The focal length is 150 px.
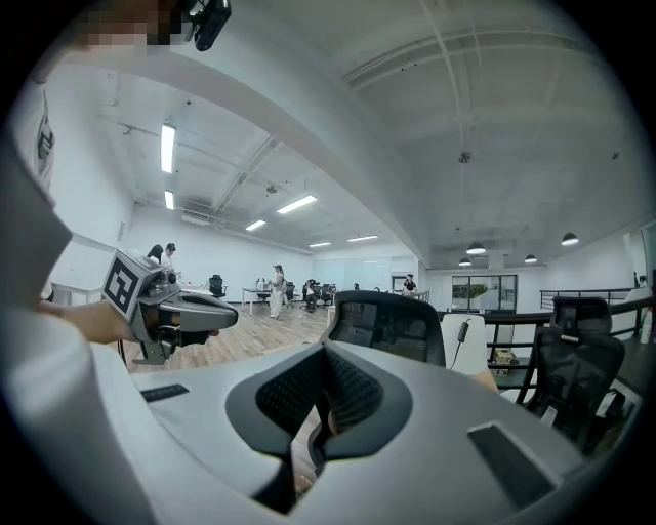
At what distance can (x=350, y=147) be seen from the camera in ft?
4.089

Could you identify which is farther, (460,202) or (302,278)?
(302,278)

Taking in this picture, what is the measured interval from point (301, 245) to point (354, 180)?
5.329 metres

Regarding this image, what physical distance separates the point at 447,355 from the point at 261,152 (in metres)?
3.376

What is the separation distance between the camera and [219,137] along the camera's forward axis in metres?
1.862

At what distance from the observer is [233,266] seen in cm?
551.3

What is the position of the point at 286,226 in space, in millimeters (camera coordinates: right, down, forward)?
(-1729, -1493, 6264)

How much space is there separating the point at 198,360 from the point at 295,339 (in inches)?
69.28

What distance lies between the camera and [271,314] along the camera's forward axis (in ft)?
14.282

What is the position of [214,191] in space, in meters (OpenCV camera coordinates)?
(-3.126, -1.952, 3.503)

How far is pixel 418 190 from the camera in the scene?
3.216 metres

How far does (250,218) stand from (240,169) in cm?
320.2

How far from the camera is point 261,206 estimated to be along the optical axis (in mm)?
4684

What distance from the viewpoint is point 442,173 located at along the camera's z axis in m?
2.512

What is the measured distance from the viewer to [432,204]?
11.972ft

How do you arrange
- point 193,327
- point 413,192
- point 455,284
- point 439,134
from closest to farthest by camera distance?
point 193,327, point 439,134, point 413,192, point 455,284

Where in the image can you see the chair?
(387, 326)

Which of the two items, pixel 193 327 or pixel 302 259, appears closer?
pixel 193 327
